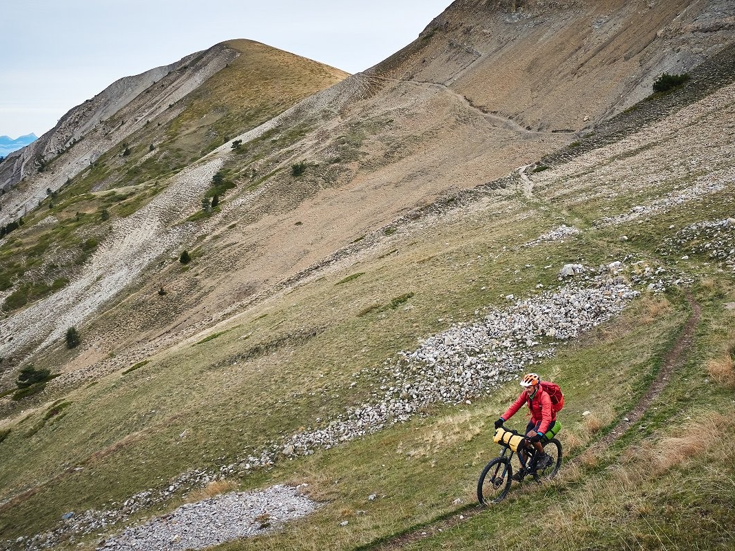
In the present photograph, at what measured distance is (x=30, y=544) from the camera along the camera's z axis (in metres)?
25.9

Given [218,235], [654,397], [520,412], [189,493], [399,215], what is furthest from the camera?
[218,235]

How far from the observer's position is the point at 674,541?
8.85 m

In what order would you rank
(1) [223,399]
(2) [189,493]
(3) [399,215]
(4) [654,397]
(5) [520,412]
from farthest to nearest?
(3) [399,215], (1) [223,399], (2) [189,493], (5) [520,412], (4) [654,397]

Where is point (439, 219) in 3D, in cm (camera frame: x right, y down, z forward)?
(800, -623, 5540)

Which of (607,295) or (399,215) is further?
(399,215)

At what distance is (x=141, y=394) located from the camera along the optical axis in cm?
3930

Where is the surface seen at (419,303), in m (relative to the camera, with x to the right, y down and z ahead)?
(3.41, 1.82, 32.61)

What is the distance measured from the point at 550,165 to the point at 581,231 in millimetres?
26374

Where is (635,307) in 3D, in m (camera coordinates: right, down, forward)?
(12.28, 1.47, 23.16)

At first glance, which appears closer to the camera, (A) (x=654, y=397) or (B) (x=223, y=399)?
(A) (x=654, y=397)

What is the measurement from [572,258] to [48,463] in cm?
3844

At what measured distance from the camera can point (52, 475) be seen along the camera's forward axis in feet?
108

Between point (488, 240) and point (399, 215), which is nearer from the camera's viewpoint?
point (488, 240)

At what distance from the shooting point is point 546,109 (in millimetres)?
75452

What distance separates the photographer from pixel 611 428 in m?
14.9

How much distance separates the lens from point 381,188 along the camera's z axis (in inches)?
2885

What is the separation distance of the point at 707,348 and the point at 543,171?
42907mm

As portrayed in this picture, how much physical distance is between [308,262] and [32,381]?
118 ft

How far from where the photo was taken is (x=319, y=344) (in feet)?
110

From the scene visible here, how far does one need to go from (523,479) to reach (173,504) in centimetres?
1771

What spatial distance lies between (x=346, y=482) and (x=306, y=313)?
21670 mm

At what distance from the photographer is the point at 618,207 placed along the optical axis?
36131 millimetres
